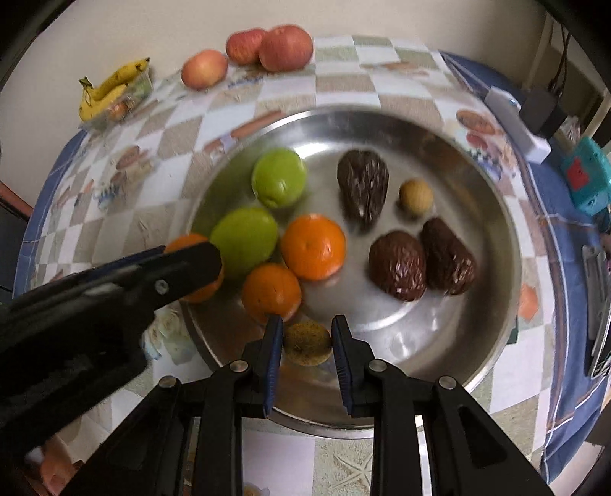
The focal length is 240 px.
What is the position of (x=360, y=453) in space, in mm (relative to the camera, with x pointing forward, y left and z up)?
(115, -38, -128)

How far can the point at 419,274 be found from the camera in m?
0.123

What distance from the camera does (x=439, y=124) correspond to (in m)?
0.177

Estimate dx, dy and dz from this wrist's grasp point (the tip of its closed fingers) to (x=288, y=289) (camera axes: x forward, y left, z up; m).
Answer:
(0.004, 0.010, 0.021)

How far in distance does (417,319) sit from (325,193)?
0.114 meters

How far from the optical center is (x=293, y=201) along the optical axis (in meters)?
0.161

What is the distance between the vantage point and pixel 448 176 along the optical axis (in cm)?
15.2

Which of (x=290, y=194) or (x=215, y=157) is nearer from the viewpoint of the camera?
(x=290, y=194)

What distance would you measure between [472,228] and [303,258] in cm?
13.1

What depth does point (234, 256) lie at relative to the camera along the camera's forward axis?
0.450 feet

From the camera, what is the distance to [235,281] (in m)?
0.155

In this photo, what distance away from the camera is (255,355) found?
0.086 meters

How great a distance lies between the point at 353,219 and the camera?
0.166 metres

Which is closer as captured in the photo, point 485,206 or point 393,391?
point 393,391

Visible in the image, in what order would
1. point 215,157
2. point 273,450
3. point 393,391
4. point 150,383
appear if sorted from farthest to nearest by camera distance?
point 215,157
point 150,383
point 273,450
point 393,391

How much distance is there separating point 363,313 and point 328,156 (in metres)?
0.129

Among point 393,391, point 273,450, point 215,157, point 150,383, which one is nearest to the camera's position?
point 393,391

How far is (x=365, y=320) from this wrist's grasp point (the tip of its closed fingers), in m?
0.041

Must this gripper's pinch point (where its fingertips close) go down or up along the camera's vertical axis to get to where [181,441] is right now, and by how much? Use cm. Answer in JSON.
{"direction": "down", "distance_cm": 2.2}

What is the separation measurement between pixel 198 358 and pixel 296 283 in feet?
0.305

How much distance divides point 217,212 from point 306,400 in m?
0.140

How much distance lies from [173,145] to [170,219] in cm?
10.9

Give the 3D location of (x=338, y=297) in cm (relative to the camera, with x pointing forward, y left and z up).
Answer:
(15.1, -2.2, -2.3)

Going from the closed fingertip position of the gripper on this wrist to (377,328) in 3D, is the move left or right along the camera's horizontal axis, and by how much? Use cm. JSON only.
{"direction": "right", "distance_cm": 4.6}

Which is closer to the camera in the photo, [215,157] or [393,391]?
[393,391]

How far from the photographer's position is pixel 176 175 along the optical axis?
20.7 centimetres

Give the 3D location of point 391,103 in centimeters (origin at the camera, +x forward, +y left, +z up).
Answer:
(19.0, -9.0, 16.5)
